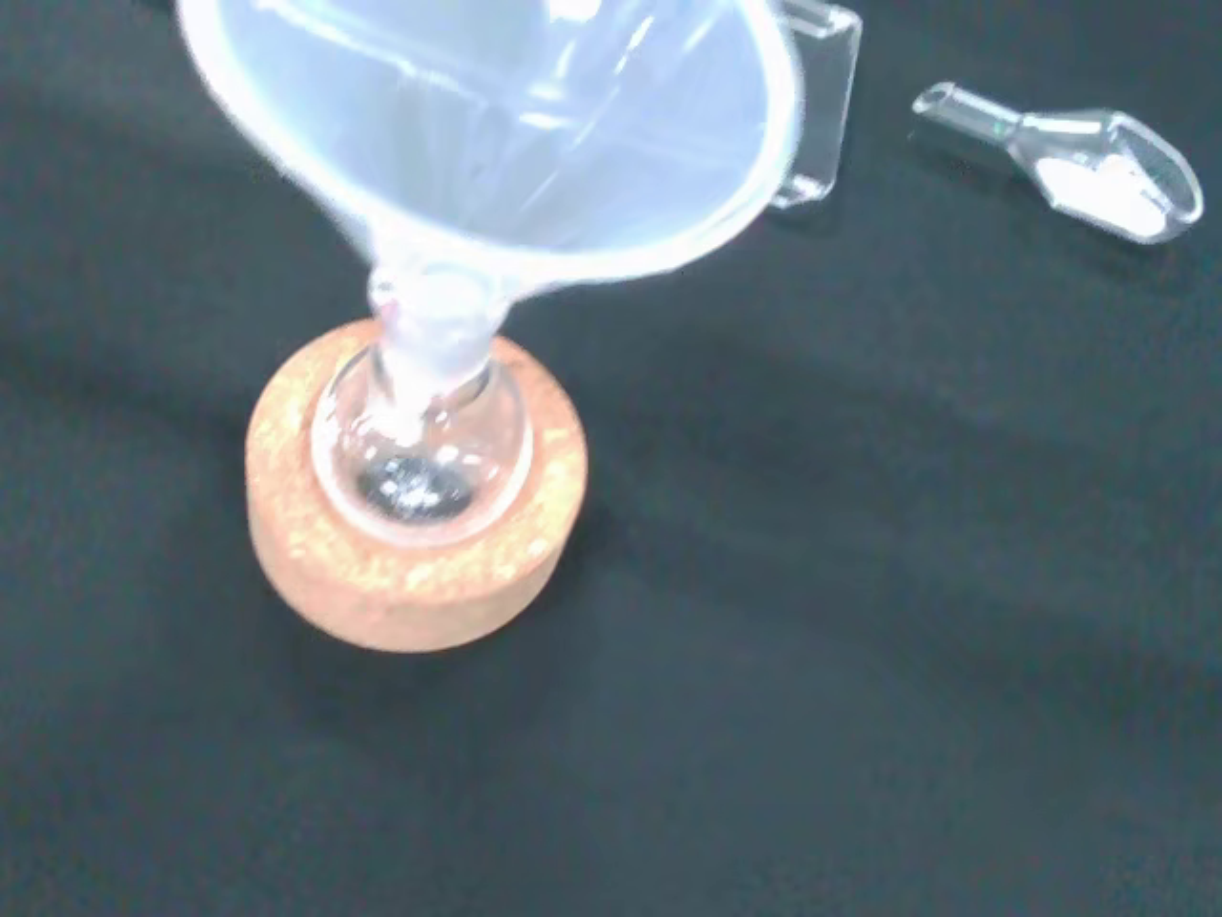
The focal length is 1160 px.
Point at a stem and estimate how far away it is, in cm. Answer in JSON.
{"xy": [944, 104], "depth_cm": 41.7}
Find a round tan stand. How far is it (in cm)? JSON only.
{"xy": [379, 597], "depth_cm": 25.3}
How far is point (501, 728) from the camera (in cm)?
27.4
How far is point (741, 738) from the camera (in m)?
0.287
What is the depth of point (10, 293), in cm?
30.2
